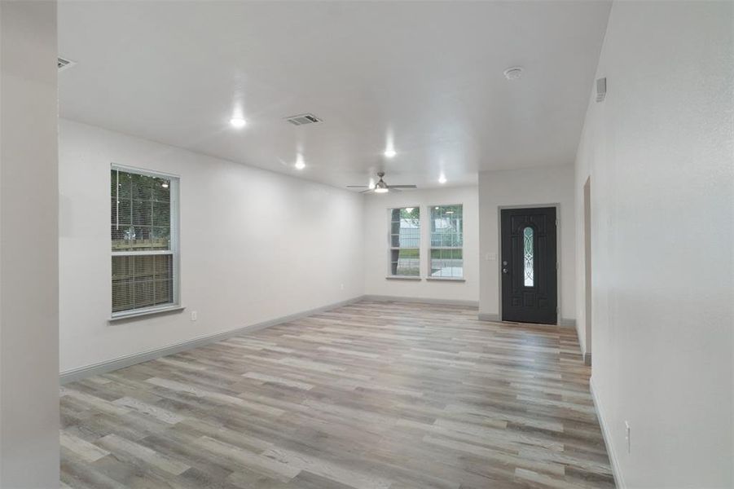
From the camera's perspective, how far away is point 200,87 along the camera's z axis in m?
3.26

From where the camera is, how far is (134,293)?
479 centimetres

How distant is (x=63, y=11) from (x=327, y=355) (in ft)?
13.4

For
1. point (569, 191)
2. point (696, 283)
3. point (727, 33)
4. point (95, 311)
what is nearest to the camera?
point (727, 33)

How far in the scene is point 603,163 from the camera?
8.79ft

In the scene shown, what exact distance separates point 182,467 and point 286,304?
475cm

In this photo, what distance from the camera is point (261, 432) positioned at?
292 centimetres

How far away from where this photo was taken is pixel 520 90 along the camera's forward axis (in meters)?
3.34

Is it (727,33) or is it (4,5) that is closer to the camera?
(727,33)

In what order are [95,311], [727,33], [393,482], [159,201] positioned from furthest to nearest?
[159,201] > [95,311] > [393,482] > [727,33]

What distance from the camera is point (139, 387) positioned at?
389 centimetres

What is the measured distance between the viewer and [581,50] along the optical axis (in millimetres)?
2668

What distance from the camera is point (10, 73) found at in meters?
1.21

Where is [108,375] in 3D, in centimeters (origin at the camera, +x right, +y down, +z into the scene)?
(-283, 143, 428)

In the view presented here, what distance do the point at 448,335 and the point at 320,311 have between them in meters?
3.07

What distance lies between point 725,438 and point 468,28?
231cm

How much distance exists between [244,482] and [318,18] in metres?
2.76

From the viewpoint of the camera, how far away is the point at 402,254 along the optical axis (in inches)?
381

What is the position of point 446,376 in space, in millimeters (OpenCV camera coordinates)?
(838, 1395, 4145)

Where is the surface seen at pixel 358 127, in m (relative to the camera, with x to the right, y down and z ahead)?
(-0.10, -1.30, 4.34)

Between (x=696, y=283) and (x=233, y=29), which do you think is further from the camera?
(x=233, y=29)

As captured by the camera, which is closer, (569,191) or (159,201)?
(159,201)

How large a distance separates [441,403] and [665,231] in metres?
2.61
